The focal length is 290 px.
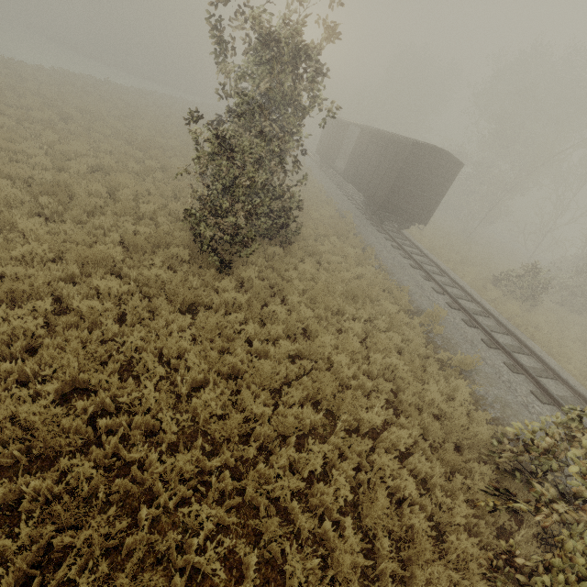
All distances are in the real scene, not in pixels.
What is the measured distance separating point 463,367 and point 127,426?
8.32 metres

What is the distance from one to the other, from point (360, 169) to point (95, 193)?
1604 cm

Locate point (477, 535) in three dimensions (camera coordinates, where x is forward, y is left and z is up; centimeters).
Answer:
(490, -307, -404)

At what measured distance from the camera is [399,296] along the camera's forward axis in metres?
11.0

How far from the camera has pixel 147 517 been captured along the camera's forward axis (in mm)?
3715

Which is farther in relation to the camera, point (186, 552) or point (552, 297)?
point (552, 297)

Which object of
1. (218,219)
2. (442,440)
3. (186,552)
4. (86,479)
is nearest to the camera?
(186,552)

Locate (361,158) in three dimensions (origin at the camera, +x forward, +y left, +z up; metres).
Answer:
(20.22, -4.71, 9.32)

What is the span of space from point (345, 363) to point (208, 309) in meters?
3.63

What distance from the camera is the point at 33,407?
3.79m

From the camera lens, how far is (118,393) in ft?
15.2

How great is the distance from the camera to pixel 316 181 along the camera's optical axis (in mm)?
25547

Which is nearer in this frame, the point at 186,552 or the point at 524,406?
the point at 186,552

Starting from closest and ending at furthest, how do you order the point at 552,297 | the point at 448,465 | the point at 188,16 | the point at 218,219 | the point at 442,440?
the point at 448,465 → the point at 442,440 → the point at 218,219 → the point at 552,297 → the point at 188,16

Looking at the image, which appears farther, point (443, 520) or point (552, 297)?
point (552, 297)

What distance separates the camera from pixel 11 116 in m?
12.8

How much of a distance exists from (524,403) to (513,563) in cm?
484

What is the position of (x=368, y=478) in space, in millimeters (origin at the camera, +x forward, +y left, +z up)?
(5180, -1319, -3262)

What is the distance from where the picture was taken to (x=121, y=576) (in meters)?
2.85
